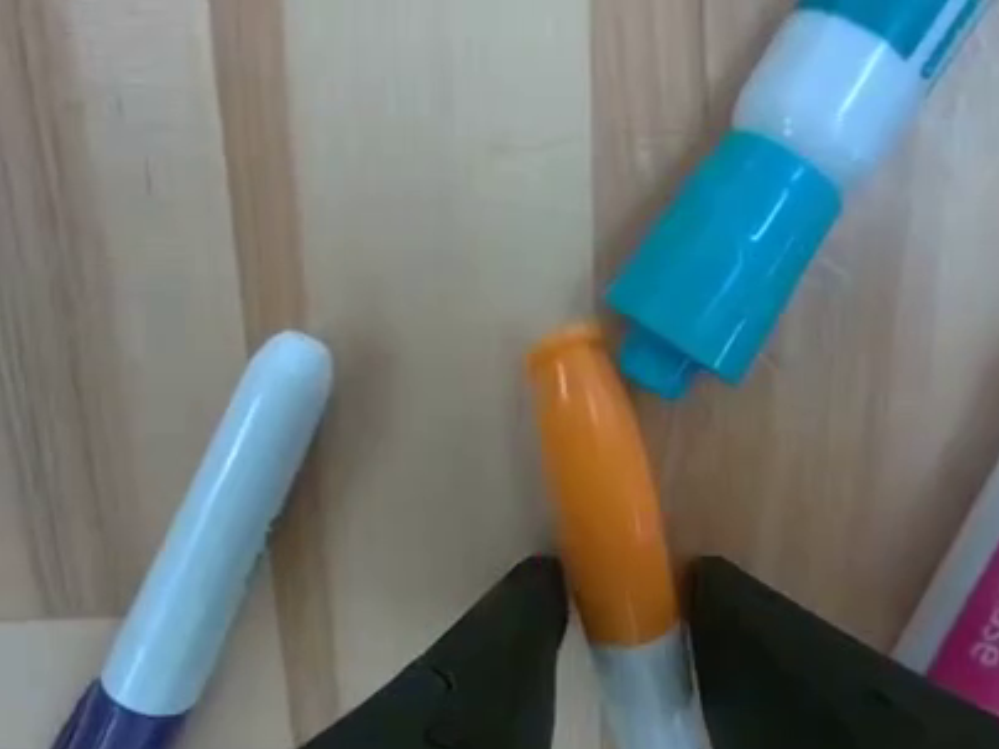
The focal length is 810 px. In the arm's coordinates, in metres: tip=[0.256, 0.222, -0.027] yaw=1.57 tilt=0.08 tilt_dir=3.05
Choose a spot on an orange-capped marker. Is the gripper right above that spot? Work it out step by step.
Orange-capped marker: at (602, 532)
Spot straight below the gripper: (622, 583)
Gap right in the picture ≈ -0.005 m
Gap up in the picture ≈ 0.015 m
Picture right, in the arm's axes = (cos(yaw), sin(yaw)) = (cos(1.57), sin(1.57)) = (0.001, 1.000)
Picture up, in the arm's axes = (-sin(yaw), cos(yaw)) = (-1.000, 0.001)
Move = gap right × picture right + gap up × picture up = -0.005 × (0.001, 1.000) + 0.015 × (-1.000, 0.001) = (-0.015, -0.005) m
New position = tip + move = (0.256, 0.222) + (-0.015, -0.005) = (0.241, 0.217) m
Length of the move = √((-0.015)² + (-0.005)²) = 0.016 m
Lined up (within 0.02 m)? 0.016 < 0.02, so yes
